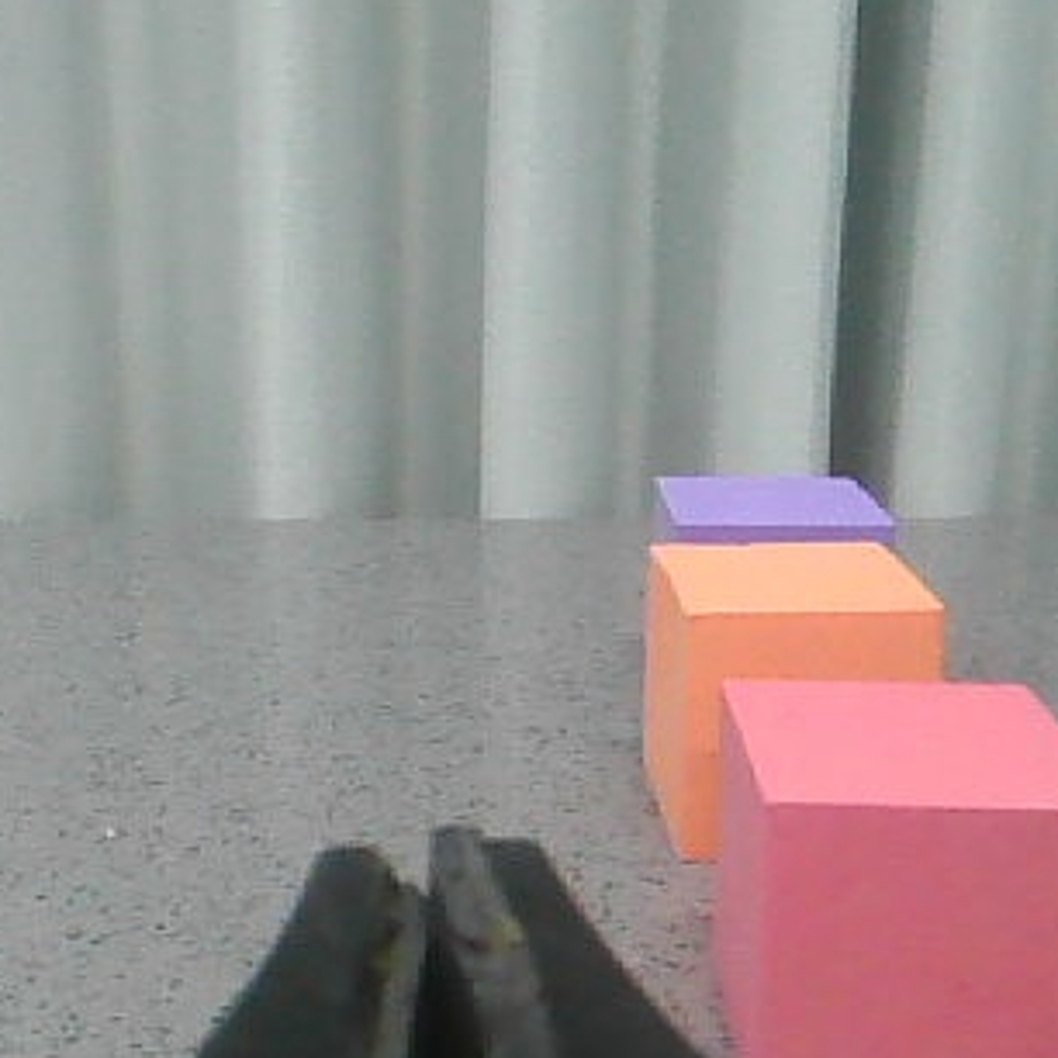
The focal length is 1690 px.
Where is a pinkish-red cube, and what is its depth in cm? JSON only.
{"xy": [928, 845], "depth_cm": 28.4}
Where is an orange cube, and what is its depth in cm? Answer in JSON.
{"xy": [738, 610], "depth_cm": 38.5}
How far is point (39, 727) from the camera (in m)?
0.486
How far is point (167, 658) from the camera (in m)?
0.547
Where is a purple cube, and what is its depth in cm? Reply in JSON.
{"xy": [700, 506], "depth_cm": 49.4}
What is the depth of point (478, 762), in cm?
45.9
